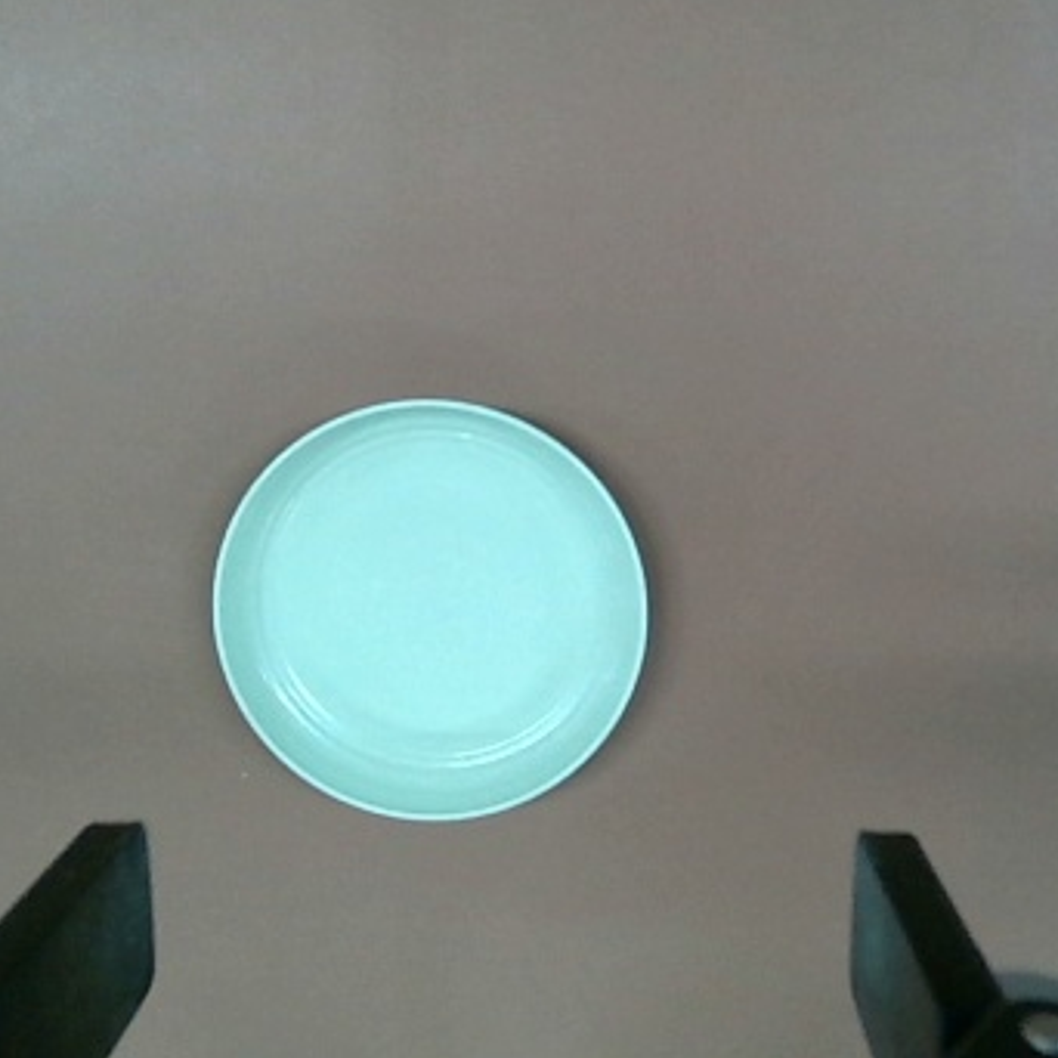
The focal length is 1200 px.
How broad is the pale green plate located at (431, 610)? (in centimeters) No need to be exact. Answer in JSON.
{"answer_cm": 20}
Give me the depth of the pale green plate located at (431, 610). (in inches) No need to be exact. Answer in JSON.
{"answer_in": 22}
